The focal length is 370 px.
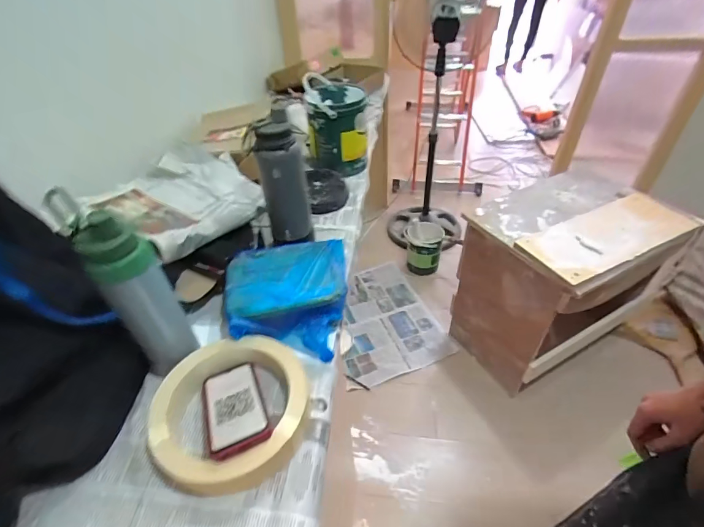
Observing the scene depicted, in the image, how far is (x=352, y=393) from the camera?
148.1 cm

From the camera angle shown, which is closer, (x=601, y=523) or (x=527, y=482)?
(x=601, y=523)

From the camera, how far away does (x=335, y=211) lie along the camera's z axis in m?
0.952

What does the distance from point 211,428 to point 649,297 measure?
201.5 centimetres

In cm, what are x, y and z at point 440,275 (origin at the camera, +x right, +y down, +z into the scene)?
(46.4, 6.4, 195.5)

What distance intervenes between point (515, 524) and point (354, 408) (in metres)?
0.627

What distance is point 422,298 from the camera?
6.138ft

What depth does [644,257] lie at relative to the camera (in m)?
1.086

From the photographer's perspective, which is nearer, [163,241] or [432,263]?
[163,241]

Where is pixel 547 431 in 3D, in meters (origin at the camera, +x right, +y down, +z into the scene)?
(0.713, 0.615, 1.346)

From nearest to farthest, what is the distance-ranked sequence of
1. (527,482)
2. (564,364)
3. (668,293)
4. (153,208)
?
(153,208) < (527,482) < (564,364) < (668,293)

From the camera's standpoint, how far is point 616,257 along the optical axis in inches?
41.45

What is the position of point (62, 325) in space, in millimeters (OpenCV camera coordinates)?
(-390, 83, 507)

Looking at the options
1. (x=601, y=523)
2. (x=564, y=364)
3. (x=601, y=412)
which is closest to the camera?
(x=601, y=523)

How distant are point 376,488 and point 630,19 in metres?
2.452

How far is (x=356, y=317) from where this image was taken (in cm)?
176.4

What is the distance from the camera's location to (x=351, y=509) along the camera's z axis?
1.165 meters

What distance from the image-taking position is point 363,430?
1371mm

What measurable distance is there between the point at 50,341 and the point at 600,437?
1.605m

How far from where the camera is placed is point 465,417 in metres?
1.409

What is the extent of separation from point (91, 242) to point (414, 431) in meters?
1.262

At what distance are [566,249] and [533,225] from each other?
180mm

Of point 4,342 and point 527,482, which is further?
point 527,482
